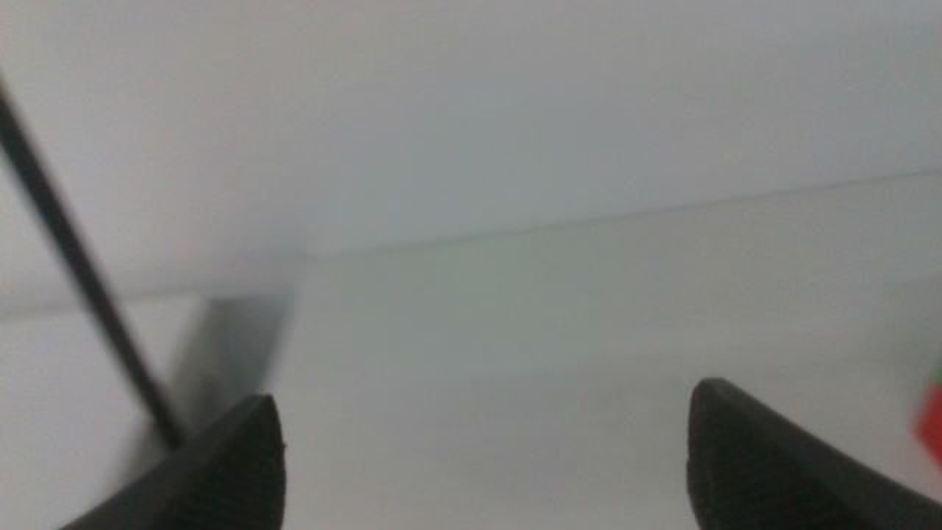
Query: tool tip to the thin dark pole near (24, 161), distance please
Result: 38.5 centimeters.
